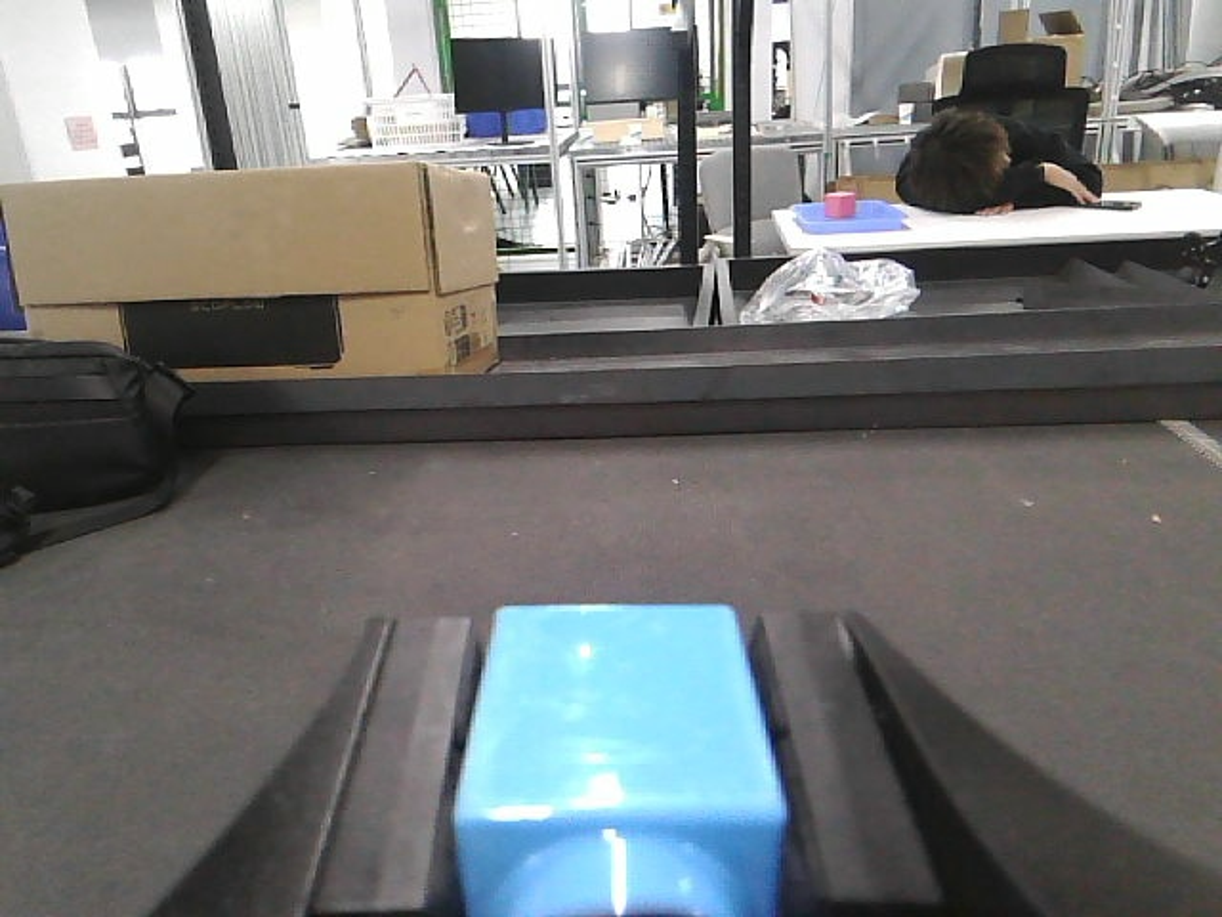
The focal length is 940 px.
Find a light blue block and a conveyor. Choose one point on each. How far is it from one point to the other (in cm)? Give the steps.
Light blue block: at (621, 736), depth ≈ 8.9 cm
Conveyor: at (764, 535), depth ≈ 76.3 cm
Difference across the image ≈ 13.8 cm
Depth difference = 76.3 − 8.9 = 67.4 cm
Total distance = √(difference across the image² + depth difference²) = √(13.8² + 67.4²) = 68.8 cm
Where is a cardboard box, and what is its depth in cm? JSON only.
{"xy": [249, 268], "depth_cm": 97.7}
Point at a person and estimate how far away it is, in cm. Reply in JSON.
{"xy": [993, 163], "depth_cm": 216.8}
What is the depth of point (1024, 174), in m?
2.193
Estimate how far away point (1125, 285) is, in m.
1.644
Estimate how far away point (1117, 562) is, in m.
0.691
